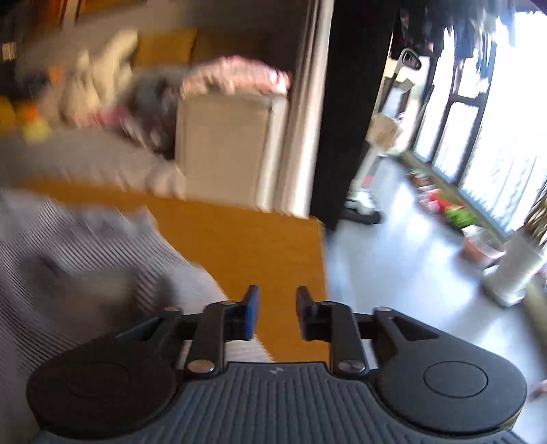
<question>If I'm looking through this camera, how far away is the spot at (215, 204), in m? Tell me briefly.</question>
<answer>I'd estimate 0.35 m.</answer>
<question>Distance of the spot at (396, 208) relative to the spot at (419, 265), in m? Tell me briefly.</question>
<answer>It's about 0.71 m.</answer>
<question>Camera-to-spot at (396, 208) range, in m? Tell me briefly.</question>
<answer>The spot at (396, 208) sits about 1.87 m away.</answer>
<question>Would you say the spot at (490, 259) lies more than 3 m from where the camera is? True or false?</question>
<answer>false</answer>
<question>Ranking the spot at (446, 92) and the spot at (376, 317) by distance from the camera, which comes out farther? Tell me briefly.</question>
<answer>The spot at (446, 92), I'd say.</answer>
